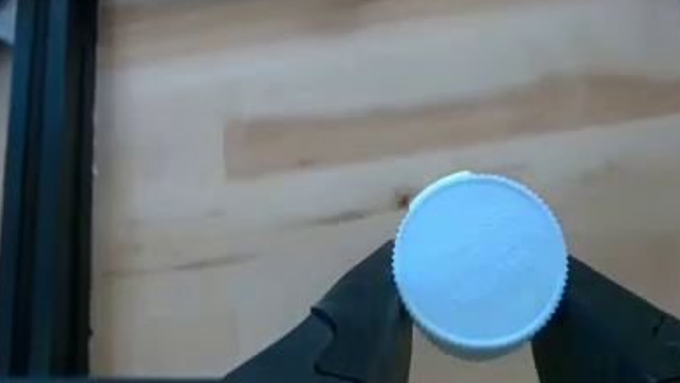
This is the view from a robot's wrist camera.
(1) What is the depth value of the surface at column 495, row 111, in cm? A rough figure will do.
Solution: About 21 cm.
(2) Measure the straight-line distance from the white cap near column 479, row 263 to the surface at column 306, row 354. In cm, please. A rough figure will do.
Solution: About 3 cm.
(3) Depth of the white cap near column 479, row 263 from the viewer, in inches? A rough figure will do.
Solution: Maybe 3 in.
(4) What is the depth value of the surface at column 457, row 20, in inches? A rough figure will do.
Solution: 9 in or so.
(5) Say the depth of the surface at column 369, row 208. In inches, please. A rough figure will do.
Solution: The camera is 8 in from the surface at column 369, row 208.
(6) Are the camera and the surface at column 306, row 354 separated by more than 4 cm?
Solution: Yep.
